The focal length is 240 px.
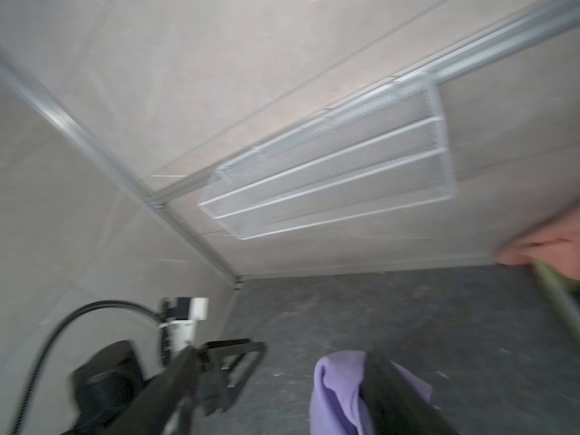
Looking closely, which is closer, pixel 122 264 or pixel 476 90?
pixel 476 90

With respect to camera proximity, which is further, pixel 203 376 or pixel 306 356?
pixel 306 356

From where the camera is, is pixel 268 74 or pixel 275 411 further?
pixel 275 411

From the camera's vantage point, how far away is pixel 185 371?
3.15 inches

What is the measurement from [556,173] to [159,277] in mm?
933

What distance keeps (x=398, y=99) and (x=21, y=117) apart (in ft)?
2.63

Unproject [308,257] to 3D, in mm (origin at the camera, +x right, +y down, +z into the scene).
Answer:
(55, 117, 762)

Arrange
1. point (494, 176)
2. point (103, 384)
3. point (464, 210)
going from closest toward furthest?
point (103, 384) < point (494, 176) < point (464, 210)

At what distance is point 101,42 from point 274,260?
2.173ft

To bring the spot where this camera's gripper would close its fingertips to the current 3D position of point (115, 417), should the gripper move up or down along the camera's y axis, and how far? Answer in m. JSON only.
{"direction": "down", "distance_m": 0.167}

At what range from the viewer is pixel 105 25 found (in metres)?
0.42

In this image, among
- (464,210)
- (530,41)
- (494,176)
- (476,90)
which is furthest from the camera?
(464,210)

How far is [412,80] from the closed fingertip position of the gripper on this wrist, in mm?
381

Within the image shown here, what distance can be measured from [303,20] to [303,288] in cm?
62.1

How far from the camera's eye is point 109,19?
41.0cm

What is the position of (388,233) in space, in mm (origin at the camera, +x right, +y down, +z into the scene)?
(236, 38, 598)

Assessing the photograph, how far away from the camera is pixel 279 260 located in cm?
82.6

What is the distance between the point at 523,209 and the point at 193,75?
64.6 centimetres

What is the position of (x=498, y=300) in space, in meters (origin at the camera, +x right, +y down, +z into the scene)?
(0.404, 0.151, 0.488)

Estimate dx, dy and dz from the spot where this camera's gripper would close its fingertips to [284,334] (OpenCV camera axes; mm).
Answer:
(-13, 258, 592)

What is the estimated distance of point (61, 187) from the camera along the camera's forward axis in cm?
58.5

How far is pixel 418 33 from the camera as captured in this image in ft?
1.06

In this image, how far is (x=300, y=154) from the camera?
0.47m

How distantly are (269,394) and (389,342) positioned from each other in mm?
313

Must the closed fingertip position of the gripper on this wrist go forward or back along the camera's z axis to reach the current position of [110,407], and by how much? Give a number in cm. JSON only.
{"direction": "forward", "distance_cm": 17.6}

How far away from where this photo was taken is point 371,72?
0.37 meters

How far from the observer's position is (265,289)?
2.766ft
